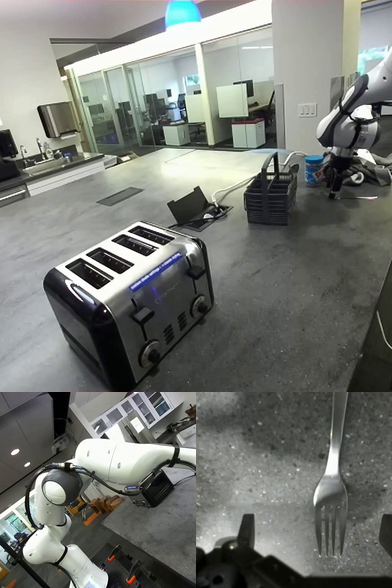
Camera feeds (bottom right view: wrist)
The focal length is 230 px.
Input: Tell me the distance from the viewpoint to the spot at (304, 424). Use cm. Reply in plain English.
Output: Roughly 14.6 centimeters from the viewpoint.
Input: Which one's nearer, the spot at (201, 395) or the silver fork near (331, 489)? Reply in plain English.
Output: The spot at (201, 395), I think.
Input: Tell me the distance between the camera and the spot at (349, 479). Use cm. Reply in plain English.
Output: I'd estimate 16.5 centimeters.
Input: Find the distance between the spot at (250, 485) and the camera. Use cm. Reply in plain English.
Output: It's about 16.8 centimeters away.
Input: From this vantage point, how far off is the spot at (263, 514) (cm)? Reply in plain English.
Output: Maybe 18.1 centimeters.
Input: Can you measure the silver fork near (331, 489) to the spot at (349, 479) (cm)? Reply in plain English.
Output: My estimate is 1.4 centimeters.
